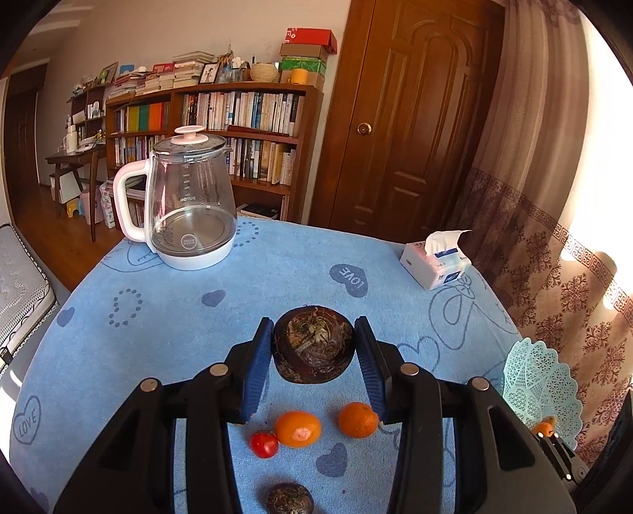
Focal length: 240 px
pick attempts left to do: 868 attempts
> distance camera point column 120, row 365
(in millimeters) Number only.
188
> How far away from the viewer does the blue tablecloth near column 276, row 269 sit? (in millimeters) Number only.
379
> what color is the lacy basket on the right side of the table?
it's a pale mint or turquoise color.
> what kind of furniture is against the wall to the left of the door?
a wooden bookcase full of books
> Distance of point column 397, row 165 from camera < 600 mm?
No
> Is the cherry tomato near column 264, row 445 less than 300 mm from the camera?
Yes
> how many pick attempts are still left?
868 attempts
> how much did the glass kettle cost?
can't tell from the photo
